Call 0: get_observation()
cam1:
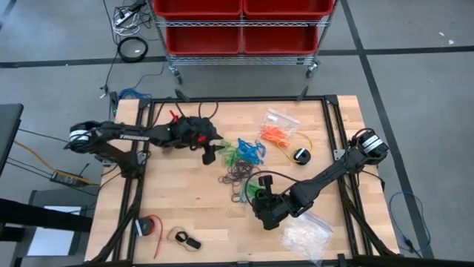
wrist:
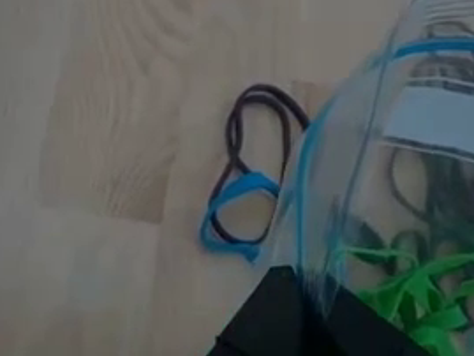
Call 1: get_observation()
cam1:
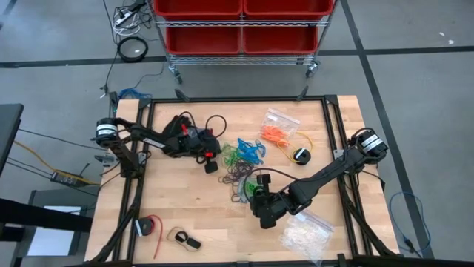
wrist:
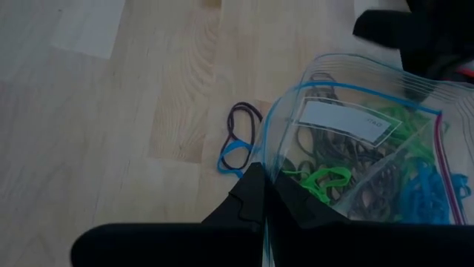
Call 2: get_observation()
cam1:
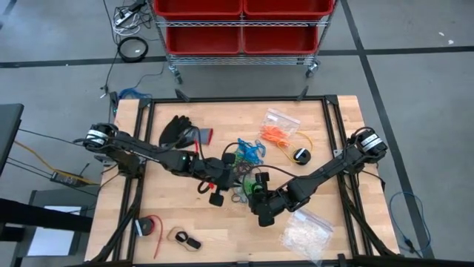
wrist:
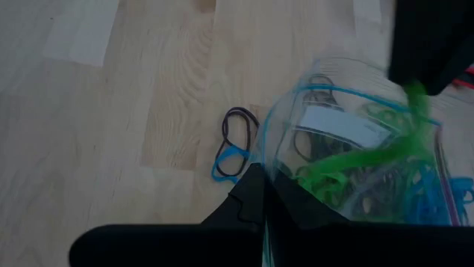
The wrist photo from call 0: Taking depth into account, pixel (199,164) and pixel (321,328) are thirteen centimetres apart.
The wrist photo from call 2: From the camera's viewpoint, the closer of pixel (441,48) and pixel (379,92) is pixel (441,48).
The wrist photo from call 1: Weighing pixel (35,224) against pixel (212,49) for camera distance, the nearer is pixel (35,224).
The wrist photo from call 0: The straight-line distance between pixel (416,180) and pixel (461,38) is eight centimetres.
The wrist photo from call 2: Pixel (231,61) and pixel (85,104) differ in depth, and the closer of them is pixel (85,104).
